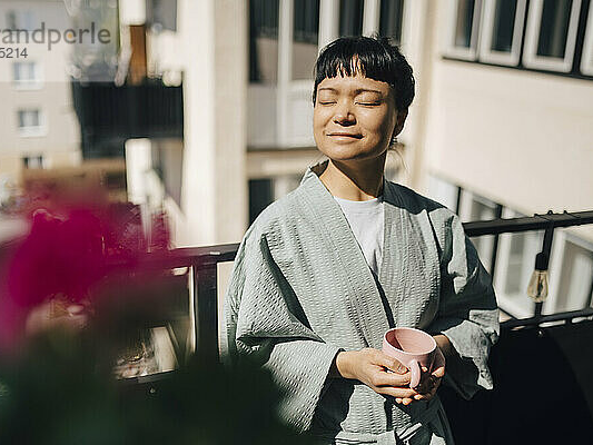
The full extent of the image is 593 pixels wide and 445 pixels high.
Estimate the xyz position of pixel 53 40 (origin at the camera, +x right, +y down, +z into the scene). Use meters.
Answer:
(-3.27, -2.46, 8.57)

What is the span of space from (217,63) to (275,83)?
2.17ft

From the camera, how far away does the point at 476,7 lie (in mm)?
5590

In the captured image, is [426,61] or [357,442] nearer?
[357,442]

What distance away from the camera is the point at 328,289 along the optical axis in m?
1.05

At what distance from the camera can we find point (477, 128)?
18.2 ft

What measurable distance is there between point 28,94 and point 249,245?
37.0 ft

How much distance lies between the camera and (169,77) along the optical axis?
22.5 feet

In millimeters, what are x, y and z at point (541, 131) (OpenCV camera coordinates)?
(1785, -661, 4708)

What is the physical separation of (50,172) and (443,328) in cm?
97

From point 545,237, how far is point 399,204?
566 mm

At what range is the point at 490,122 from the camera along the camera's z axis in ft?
17.5

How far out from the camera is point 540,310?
5.42ft

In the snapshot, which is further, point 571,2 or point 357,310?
point 571,2

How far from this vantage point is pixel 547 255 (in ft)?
5.31

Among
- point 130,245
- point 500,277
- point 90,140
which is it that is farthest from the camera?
point 90,140

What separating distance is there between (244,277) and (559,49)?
420 cm

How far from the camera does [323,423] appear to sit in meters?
1.10

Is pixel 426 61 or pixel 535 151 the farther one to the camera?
pixel 426 61

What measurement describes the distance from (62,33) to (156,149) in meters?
1.91

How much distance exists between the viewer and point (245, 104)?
5956mm

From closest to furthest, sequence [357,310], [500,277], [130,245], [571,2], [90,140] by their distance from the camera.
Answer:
[130,245], [357,310], [571,2], [500,277], [90,140]

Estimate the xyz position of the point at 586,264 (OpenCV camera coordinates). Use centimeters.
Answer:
(197, 28, 440)
